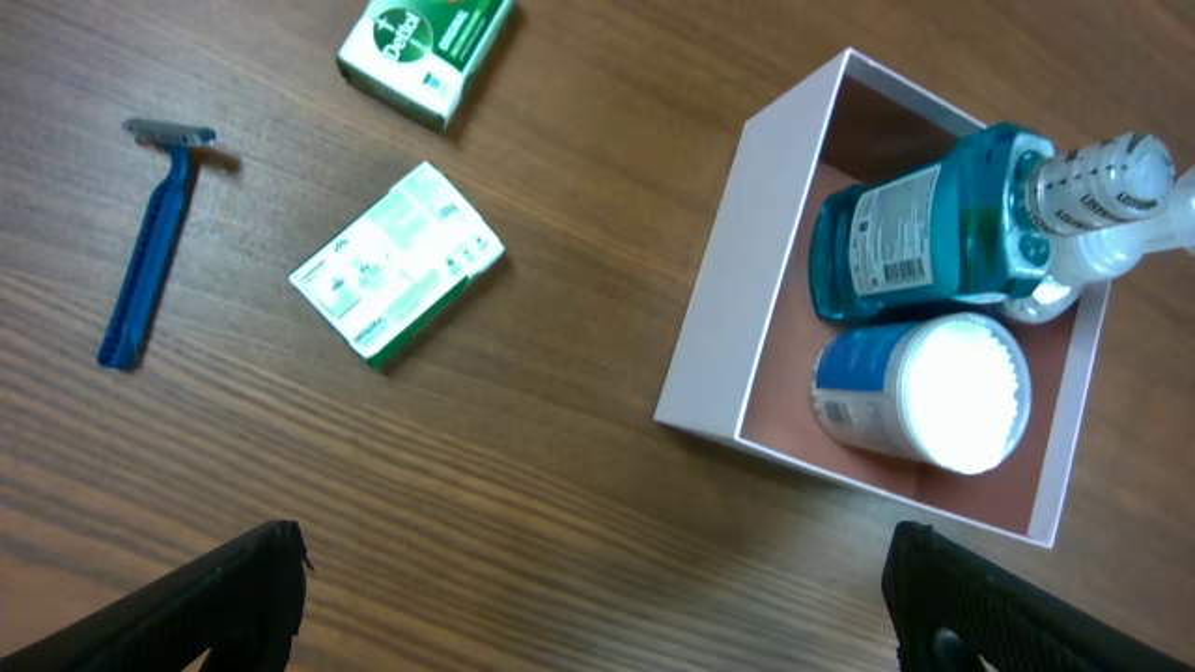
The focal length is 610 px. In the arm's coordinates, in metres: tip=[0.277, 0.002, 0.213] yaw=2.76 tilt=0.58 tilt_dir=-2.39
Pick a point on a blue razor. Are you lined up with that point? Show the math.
Blue razor: pixel (163, 133)
Spot straight below the gripper: (476, 429)
Error right in the picture ≈ -0.143 m
Error up in the picture ≈ 0.132 m
Picture right, in the arm's axes = (cos(yaw), sin(yaw)) = (cos(2.76), sin(2.76)) = (-0.928, 0.372)
Picture up, in the arm's axes = (-sin(yaw), cos(yaw)) = (-0.372, -0.928)
Move = error right × picture right + error up × picture up = -0.143 × (-0.928, 0.372) + 0.132 × (-0.372, -0.928) = (0.084, -0.176) m
Target = tip + move = (0.277, 0.002) + (0.084, -0.176) = (0.361, -0.174) m
Length of the move = √(0.084² + (-0.176)²) = 0.195 m
Lined up (within 0.02 m)? 0.195 ≥ 0.02, so no
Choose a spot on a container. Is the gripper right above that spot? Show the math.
Container: pixel (923, 391)
Spot straight below the gripper: (476, 429)
Error right in the picture ≈ 0.207 m
Error up in the picture ≈ 0.023 m
Picture right, in the arm's axes = (cos(yaw), sin(yaw)) = (cos(2.76), sin(2.76)) = (-0.928, 0.372)
Picture up, in the arm's axes = (-sin(yaw), cos(yaw)) = (-0.372, -0.928)
Move = error right × picture right + error up × picture up = 0.207 × (-0.928, 0.372) + 0.023 × (-0.372, -0.928) = (-0.201, 0.056) m
Target = tip + move = (0.277, 0.002) + (-0.201, 0.056) = (0.076, 0.058) m
Length of the move = √((-0.201)² + 0.056²) = 0.209 m
Lined up (within 0.02 m)? 0.209 ≥ 0.02, so no
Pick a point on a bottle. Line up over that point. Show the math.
Bottle: pixel (930, 239)
Spot straight below the gripper: (476, 429)
Error right in the picture ≈ 0.196 m
Error up in the picture ≈ 0.094 m
Picture right, in the arm's axes = (cos(yaw), sin(yaw)) = (cos(2.76), sin(2.76)) = (-0.928, 0.372)
Picture up, in the arm's axes = (-sin(yaw), cos(yaw)) = (-0.372, -0.928)
Move = error right × picture right + error up × picture up = 0.196 × (-0.928, 0.372) + 0.094 × (-0.372, -0.928) = (-0.217, -0.014) m
Target = tip + move = (0.277, 0.002) + (-0.217, -0.014) = (0.060, -0.012) m
Length of the move = √((-0.217)² + (-0.014)²) = 0.217 m
Already lined up (within 0.02 m)? 0.217 ≥ 0.02, so no
